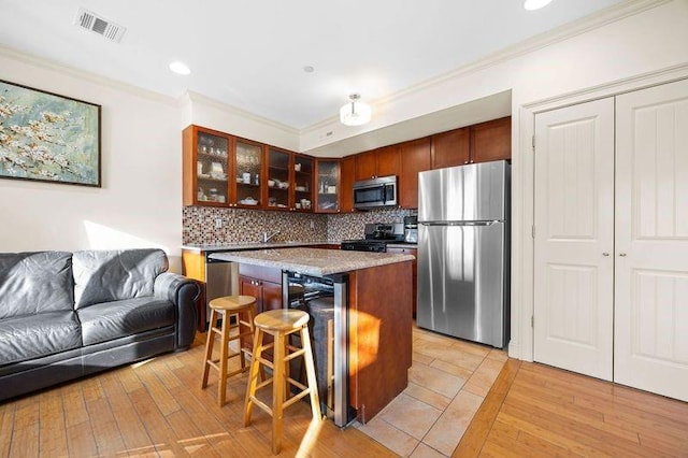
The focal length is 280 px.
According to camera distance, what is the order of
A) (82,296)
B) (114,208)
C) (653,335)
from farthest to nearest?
(114,208)
(82,296)
(653,335)

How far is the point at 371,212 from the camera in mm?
4410

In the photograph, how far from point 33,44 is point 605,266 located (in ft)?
15.9

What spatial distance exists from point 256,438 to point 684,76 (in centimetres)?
337

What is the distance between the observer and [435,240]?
289 cm

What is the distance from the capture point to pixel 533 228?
2311mm

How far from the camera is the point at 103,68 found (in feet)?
8.74

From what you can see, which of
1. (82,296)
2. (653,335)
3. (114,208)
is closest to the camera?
(653,335)

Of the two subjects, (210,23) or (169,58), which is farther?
(169,58)

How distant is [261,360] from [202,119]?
291 cm

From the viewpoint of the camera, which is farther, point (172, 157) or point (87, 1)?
point (172, 157)

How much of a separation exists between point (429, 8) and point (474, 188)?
1.49 metres

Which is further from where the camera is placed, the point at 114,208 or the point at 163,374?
the point at 114,208

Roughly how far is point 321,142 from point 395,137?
1076mm

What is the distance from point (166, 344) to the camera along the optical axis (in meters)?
2.40

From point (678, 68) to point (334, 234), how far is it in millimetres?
4122

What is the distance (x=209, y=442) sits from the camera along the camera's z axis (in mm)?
1434

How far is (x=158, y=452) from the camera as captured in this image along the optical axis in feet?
4.51

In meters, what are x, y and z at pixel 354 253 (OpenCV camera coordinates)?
(0.08, 0.18, 2.06)

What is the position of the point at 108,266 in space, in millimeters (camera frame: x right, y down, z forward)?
(-2198, 345, 2584)

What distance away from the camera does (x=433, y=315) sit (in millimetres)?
2922

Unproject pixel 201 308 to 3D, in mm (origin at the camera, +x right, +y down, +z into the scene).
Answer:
(-1548, 859, 3016)

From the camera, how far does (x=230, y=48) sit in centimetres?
238
